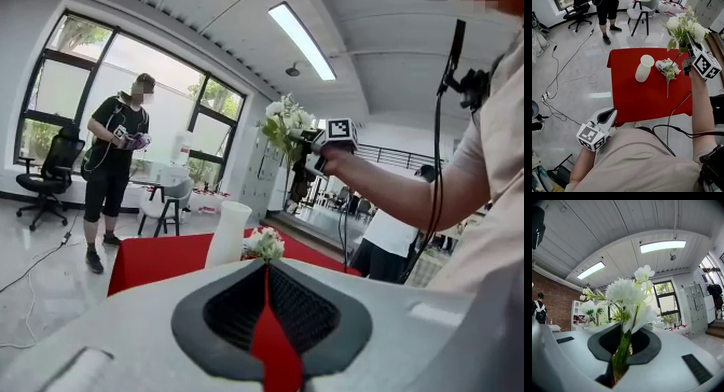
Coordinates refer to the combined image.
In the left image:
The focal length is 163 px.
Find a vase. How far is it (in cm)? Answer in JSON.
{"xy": [230, 234], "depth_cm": 38.6}
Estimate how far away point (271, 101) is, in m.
3.46
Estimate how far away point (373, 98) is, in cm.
247.1
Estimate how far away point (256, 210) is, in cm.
332.2
